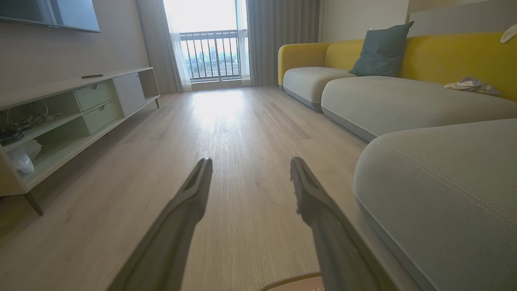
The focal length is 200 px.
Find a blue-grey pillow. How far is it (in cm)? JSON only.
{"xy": [381, 50], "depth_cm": 161.7}
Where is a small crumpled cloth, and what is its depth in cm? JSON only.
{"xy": [470, 85], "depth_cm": 99.1}
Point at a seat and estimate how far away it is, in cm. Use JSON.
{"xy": [444, 194], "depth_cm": 40.0}
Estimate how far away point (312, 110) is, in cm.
206.8
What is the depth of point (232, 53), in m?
3.615
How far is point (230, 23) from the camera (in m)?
3.420
